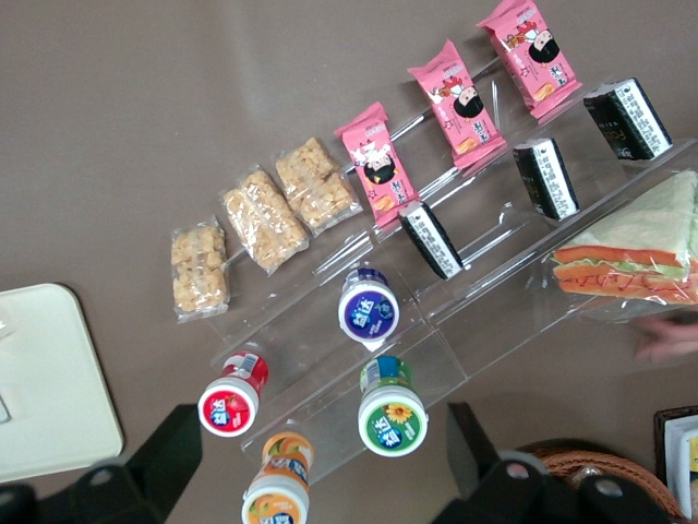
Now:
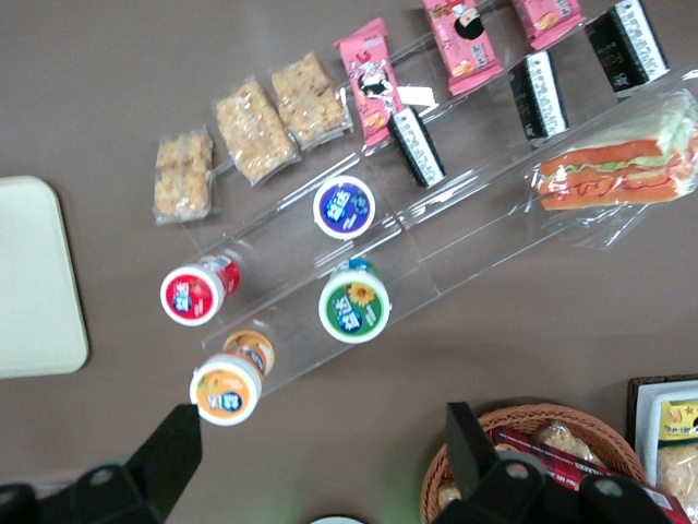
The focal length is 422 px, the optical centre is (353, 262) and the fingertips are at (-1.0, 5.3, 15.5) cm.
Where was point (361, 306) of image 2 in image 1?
[400, 423]
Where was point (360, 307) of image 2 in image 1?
[399, 424]
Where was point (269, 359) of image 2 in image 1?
[310, 459]
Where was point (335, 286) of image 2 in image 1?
[373, 408]
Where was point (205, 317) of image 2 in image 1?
[244, 427]
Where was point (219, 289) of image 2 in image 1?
[254, 399]
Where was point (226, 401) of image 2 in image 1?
[277, 521]
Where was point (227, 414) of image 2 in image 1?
out of view
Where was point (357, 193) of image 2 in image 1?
[380, 300]
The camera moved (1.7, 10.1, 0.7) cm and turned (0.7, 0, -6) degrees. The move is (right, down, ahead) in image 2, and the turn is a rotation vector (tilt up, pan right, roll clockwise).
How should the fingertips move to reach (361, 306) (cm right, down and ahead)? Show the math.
In image 1: (400, 423)
Lens distortion: small
With the camera's turn undone = (400, 423) rotated by (-0.7, 0, 6) degrees = (383, 433)
Shift in y = 433 - 306 = 127 px
Pixels from centre = 433 - 262 = 171 px
Depth = (focal length × move down - pixels from centre × move ahead) / shift = (422 × 10.1 - 171 × 0.7) / 127 = (4262.2 - 119.7) / 127 = 4142.5 / 127 = 32.6 cm
Right of the camera = (x - centre x) × depth / focal length = (361 - 353) × 32.6 / 422 = 0.6 cm
Down from the camera = (y - centre y) × depth / focal length = (306 - 262) × 32.6 / 422 = 3.4 cm
Offset = (right, down, depth) - fingertips = (0.6, 3.4, 32.6) - (-1.0, 5.3, 15.5) = (1.6, -1.9, 17.1) cm
Between the fingers? no
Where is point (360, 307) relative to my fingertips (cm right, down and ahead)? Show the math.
In image 1: (399, 424)
Lens distortion: small
With the camera's turn undone = (399, 424) rotated by (-0.7, 0, 6) degrees = (382, 434)
Shift in y = 434 - 307 = 127 px
Pixels from centre = 434 - 262 = 172 px
Depth = (focal length × move down - pixels from centre × move ahead) / shift = (422 × 10.1 - 172 × 0.7) / 127 = (4262.2 - 120.4) / 127 = 4141.8 / 127 = 32.6 cm
Right of the camera = (x - centre x) × depth / focal length = (360 - 353) × 32.6 / 422 = 0.5 cm
Down from the camera = (y - centre y) × depth / focal length = (307 - 262) × 32.6 / 422 = 3.5 cm
Offset = (right, down, depth) - fingertips = (0.5, 3.5, 32.6) - (-1.0, 5.3, 15.5) = (1.5, -1.8, 17.1) cm
Between the fingers? no
